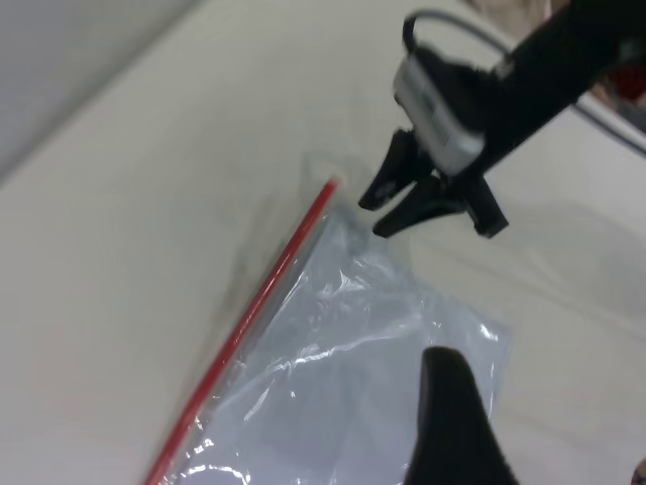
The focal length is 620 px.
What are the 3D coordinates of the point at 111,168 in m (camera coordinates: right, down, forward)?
(-0.178, -0.067, 0.509)

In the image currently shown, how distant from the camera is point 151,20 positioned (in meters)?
0.556

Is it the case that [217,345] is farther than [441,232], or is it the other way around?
[441,232]

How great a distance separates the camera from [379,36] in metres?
0.691

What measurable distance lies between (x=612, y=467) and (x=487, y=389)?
123 millimetres

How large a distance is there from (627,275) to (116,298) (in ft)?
1.627

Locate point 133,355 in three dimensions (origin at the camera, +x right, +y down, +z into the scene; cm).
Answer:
(-14.1, 7.6, 44.9)

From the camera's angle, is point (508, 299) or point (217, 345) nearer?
point (217, 345)

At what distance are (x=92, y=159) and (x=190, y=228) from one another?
0.316ft

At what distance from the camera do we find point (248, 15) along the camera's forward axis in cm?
63.2

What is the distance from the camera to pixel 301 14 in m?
0.661

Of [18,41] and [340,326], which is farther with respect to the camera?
[340,326]

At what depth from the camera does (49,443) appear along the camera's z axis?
1.335ft

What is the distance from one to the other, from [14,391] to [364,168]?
348mm

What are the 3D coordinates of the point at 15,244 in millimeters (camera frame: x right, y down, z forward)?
(-229, -4, 456)

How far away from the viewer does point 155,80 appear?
55.2 centimetres

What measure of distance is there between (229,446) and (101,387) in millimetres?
98

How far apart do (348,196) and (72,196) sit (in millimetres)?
234

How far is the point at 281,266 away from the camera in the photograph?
1.703ft

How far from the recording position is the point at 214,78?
1.893 feet

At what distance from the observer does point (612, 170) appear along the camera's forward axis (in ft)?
2.337
